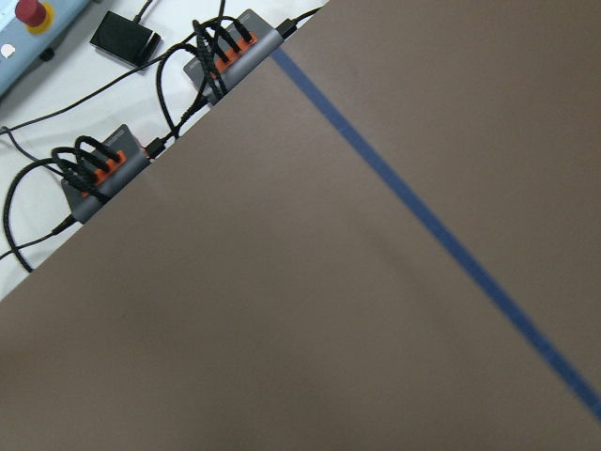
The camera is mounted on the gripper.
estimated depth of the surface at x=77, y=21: 49.8 cm
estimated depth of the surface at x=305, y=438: 28.6 cm
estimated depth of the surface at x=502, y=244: 28.3 cm
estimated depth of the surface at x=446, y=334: 28.2 cm
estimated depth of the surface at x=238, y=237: 31.8 cm
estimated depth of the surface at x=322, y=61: 32.6 cm
